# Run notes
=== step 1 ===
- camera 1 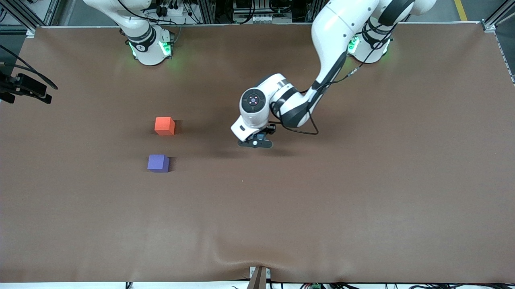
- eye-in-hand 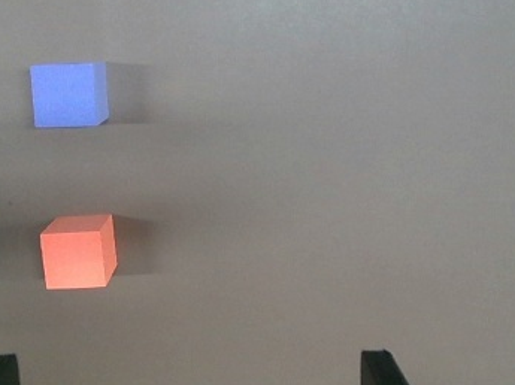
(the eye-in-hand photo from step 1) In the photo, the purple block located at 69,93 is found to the left of the gripper.
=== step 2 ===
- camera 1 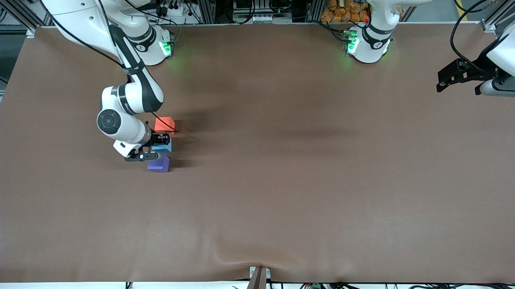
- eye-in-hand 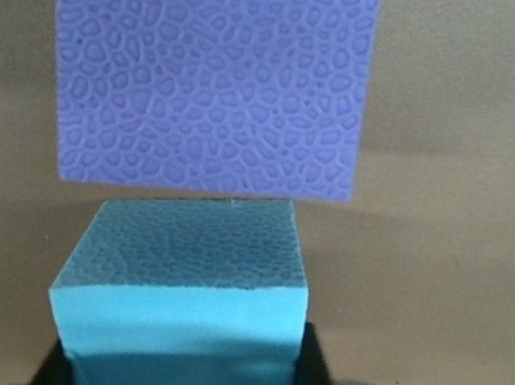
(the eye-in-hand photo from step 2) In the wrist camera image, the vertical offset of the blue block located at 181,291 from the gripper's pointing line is 3.2 centimetres up.
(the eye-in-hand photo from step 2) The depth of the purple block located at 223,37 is 16.1 centimetres.
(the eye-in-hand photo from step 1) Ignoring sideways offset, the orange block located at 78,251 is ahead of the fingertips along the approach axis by 41.1 centimetres.
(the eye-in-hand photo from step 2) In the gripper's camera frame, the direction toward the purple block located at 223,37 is up.
